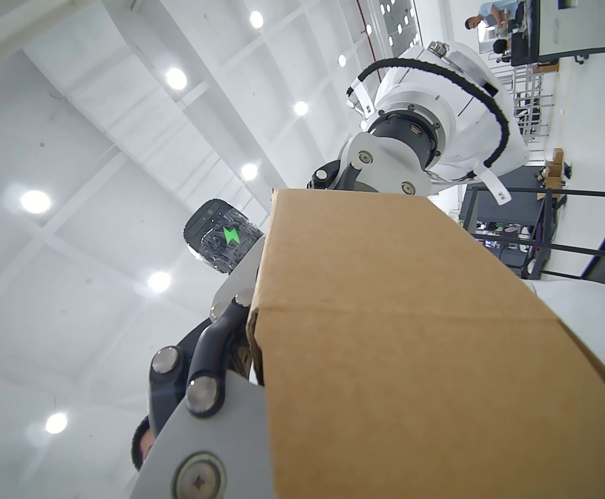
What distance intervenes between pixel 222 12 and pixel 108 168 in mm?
2860

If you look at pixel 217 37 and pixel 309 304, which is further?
pixel 217 37

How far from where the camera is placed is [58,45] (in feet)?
7.20

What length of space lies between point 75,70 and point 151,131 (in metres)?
0.96

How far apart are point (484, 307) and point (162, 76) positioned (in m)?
4.22

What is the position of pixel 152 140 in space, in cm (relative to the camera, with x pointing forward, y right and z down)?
(282.7, -178.6, -124.7)

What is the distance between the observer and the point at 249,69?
3573mm

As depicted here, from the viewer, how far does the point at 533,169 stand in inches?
124.87

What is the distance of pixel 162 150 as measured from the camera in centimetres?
290.1

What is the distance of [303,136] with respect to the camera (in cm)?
422.6

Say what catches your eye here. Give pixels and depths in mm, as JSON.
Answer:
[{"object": "carton wall", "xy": [401, 331], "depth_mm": 58}]

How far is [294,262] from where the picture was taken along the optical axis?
0.08m

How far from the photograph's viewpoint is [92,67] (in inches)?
95.55

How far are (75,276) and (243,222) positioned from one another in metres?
3.16

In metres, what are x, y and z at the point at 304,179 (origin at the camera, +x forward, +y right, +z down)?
(4.315, 0.170, -1.130)

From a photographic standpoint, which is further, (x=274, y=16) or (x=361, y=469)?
(x=274, y=16)

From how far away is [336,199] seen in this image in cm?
11.1

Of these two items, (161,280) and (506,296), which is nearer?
(506,296)
